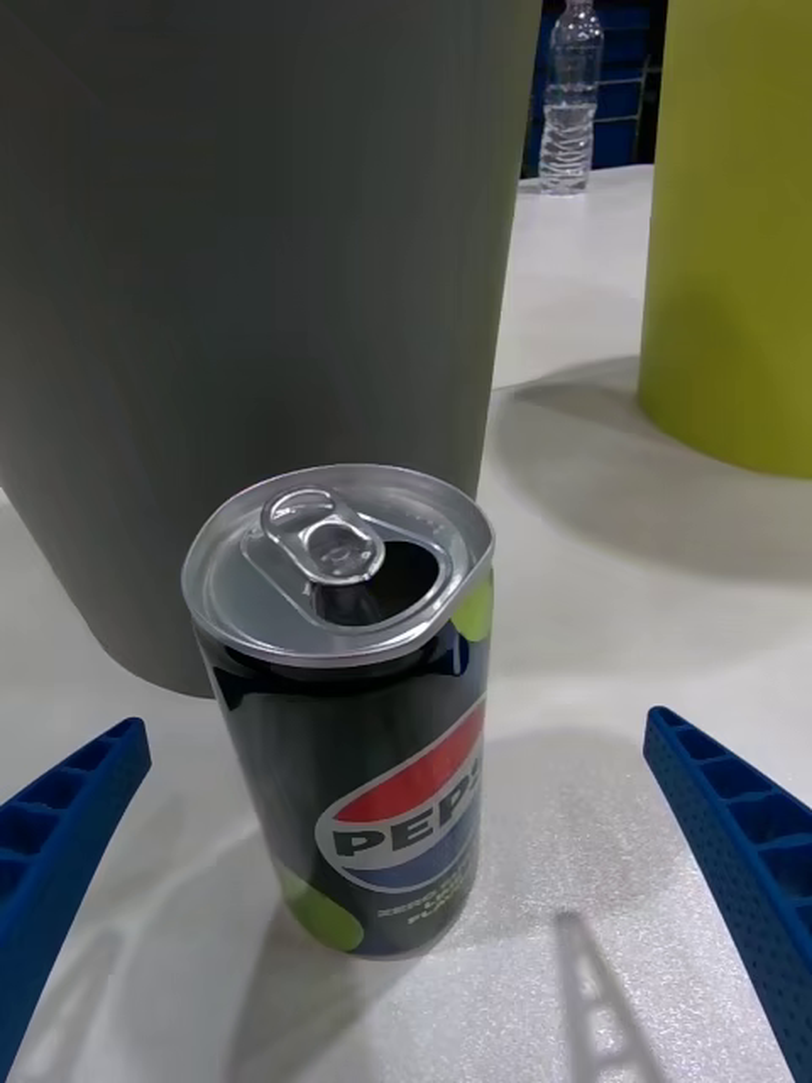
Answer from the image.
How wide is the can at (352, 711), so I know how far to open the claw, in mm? approximately 47 mm
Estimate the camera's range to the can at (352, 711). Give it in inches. approximately 4 in
